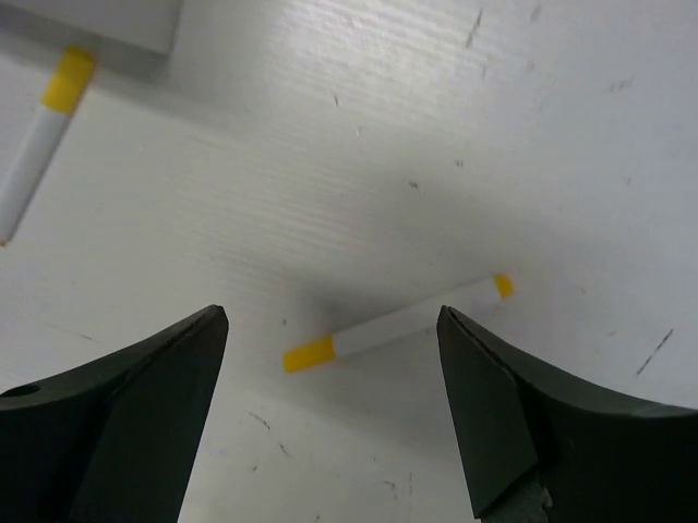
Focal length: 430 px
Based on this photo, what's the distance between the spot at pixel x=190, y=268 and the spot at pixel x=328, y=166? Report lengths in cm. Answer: It comes to 9.4 cm.
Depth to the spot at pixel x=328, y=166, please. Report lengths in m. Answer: Its depth is about 0.203 m.
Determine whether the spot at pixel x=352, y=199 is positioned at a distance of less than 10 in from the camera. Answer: yes
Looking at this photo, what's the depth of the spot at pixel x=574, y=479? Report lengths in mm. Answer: About 63 mm.
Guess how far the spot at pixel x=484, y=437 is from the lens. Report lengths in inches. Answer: It's about 3.9 in away.
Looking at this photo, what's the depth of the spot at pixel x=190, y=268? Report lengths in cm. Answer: The camera is 23.0 cm from the spot at pixel x=190, y=268.
